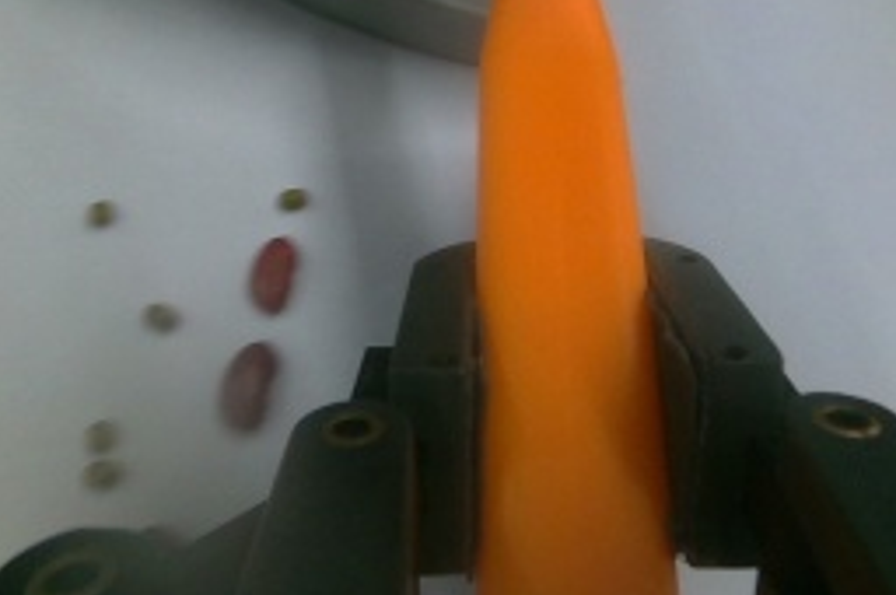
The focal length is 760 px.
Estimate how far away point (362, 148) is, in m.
0.172
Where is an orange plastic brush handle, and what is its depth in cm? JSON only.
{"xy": [575, 568], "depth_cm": 7.5}
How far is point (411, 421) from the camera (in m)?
0.072
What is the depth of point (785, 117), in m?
0.222
